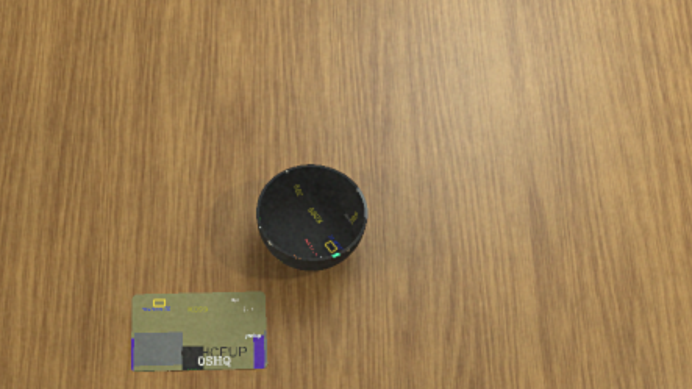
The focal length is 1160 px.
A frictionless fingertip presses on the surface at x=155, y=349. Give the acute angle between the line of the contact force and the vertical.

approximately 0°

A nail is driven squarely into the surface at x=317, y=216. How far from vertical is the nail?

approximately 0°

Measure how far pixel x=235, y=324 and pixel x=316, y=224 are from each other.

approximately 9 cm

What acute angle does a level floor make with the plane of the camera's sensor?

approximately 32°

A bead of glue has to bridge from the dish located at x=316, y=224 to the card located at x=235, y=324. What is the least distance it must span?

approximately 2 cm

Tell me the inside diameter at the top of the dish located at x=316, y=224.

approximately 7 cm

